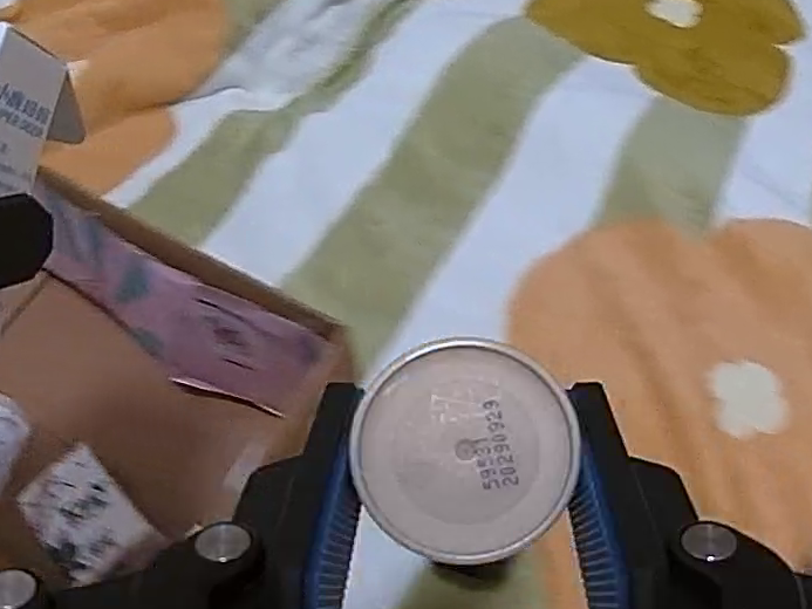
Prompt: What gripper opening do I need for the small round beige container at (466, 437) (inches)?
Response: 1.3 inches

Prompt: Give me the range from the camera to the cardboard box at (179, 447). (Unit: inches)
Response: 12.3 inches

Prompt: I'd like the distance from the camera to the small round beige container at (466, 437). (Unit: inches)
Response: 4.1 inches

